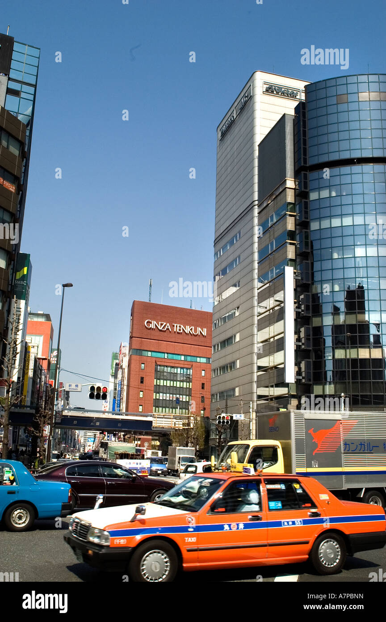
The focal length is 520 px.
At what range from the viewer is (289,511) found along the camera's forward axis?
8.46 metres

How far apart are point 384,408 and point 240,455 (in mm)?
39079

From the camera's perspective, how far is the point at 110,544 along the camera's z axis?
7.04m

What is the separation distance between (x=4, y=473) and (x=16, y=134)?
137 ft

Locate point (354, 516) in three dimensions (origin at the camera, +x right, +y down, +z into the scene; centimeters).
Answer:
(279, 354, 895)

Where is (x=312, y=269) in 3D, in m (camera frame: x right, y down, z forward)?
(13.21, -4.55, 57.12)

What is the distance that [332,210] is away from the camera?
2258 inches

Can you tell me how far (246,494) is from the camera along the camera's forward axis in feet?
27.4

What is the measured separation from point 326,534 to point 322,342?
47.8m

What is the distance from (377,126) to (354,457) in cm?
5103

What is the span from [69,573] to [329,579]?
4080 millimetres

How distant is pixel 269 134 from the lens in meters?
66.4

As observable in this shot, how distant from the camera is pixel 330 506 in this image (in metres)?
8.87

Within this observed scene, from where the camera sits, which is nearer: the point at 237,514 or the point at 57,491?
the point at 237,514

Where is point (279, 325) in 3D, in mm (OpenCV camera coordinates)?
(9795, 1594, 58750)

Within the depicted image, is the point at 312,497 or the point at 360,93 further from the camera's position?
the point at 360,93

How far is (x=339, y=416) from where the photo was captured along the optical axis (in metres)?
16.9

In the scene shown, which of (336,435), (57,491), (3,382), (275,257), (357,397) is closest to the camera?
(57,491)

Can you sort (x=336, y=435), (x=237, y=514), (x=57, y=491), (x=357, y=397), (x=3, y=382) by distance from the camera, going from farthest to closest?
(x=357, y=397)
(x=3, y=382)
(x=336, y=435)
(x=57, y=491)
(x=237, y=514)

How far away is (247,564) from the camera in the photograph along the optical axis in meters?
7.88

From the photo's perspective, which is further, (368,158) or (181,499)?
(368,158)

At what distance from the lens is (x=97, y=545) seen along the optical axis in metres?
7.21

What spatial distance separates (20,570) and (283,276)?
51839 millimetres
